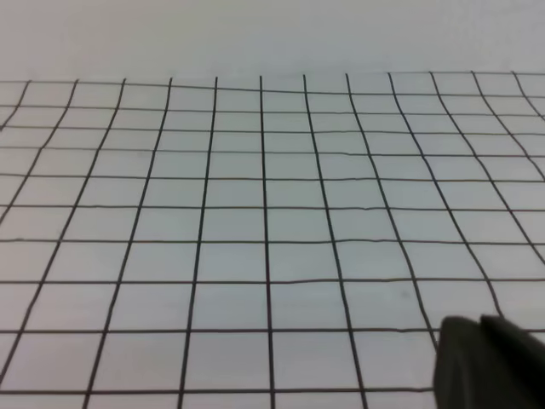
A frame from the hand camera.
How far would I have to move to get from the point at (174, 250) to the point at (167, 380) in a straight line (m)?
about 0.103 meters
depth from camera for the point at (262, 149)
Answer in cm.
about 47.4 centimeters
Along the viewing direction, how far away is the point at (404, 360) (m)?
about 0.314 meters
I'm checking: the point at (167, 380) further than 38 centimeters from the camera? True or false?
false
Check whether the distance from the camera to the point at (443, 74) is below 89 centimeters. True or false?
true
